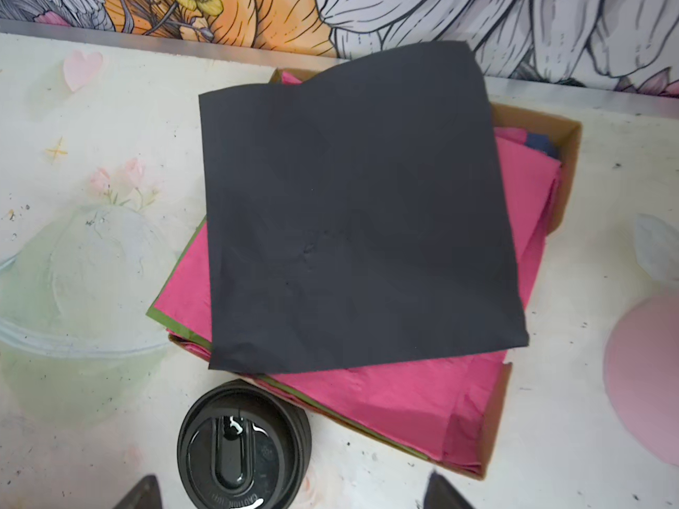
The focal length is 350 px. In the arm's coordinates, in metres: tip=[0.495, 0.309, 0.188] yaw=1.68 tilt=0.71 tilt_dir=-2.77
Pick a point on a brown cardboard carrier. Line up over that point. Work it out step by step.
Brown cardboard carrier: at (564, 131)
Going straight down, the gripper lands at: (337, 428)
Gap right in the image ~ 0.143 m
Gap up in the image ~ 0.167 m
Image right, in the arm's axes = (cos(yaw), sin(yaw)) = (cos(1.68), sin(1.68)) = (-0.109, 0.994)
Image up, in the arm's axes = (-sin(yaw), cos(yaw)) = (-0.994, -0.109)
Move = gap right * image right + gap up * image up = 0.143 * (-0.109, 0.994) + 0.167 * (-0.994, -0.109) = (-0.182, 0.124) m
New position = tip + move = (0.495, 0.309) + (-0.182, 0.124) = (0.313, 0.433) m
Length of the move = sqrt((-0.182)**2 + 0.124**2) = 0.220 m
Lined up to begin with (within 0.02 m)? 0.220 >= 0.02, so no
